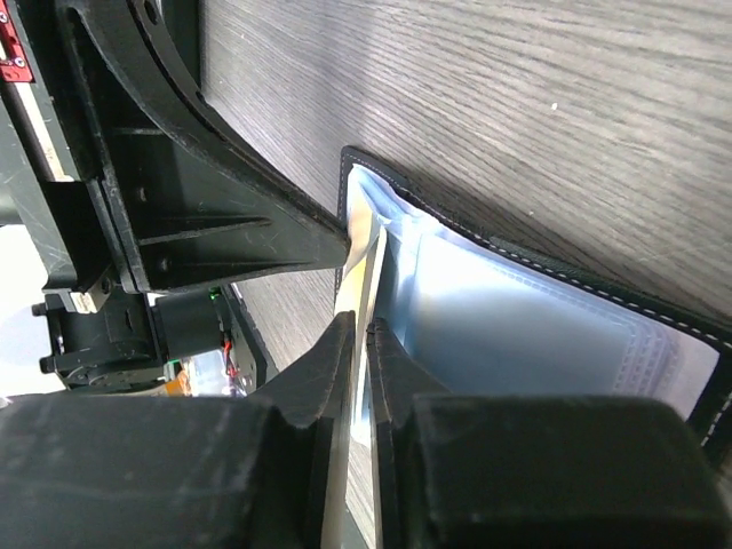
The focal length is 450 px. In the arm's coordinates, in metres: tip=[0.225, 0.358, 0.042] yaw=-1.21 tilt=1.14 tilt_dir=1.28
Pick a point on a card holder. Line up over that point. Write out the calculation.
Card holder: at (538, 325)
Where the gripper would land: (366, 326)
Error right in the image: about 0.054 m
Error up in the image: about 0.017 m
Image right, in the arm's axes = (cos(yaw), sin(yaw)) = (cos(-1.21), sin(-1.21)) = (0.353, -0.936)
Image up, in the arm's axes = (-sin(yaw), cos(yaw)) = (0.936, 0.353)
Move = error right * image right + error up * image up = 0.054 * (0.353, -0.936) + 0.017 * (0.936, 0.353) = (0.035, -0.045) m
Goal = tip + move = (0.225, 0.358) + (0.035, -0.045) = (0.260, 0.313) m
Distance to move = sqrt(0.035^2 + (-0.045)^2) = 0.057 m
Lined up already (within 0.02 m)? 0.057 >= 0.02, so no
